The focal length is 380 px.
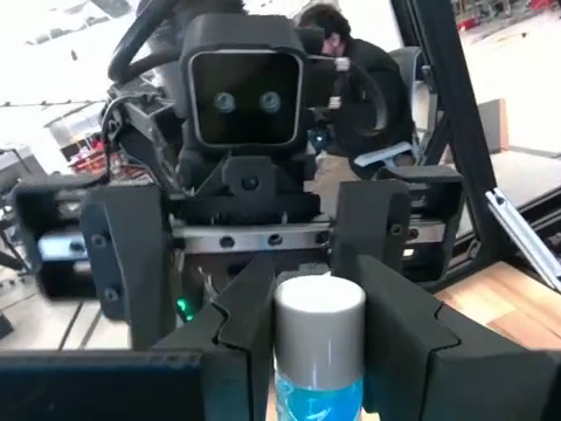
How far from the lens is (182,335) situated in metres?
0.063

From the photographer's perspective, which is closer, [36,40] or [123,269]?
[123,269]

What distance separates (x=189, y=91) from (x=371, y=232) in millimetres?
89

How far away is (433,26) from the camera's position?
0.425 meters

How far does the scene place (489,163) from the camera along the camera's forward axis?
486 mm

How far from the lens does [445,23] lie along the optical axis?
1.393ft

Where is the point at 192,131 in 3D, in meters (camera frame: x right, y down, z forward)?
(-0.037, -0.033, 0.160)

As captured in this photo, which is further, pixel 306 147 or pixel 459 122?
pixel 459 122

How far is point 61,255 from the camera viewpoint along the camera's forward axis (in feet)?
0.511

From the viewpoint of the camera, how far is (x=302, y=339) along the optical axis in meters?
0.083

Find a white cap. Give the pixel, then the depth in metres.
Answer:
(319, 315), 0.081 metres

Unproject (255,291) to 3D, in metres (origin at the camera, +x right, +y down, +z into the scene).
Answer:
(-0.005, 0.017, 0.080)

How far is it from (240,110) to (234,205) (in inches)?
1.56

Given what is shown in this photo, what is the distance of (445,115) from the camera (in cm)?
46.0

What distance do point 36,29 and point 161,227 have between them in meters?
4.576

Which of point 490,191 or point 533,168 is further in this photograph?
point 533,168

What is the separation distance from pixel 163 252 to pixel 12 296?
16.315ft

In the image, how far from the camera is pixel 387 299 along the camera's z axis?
0.078 metres
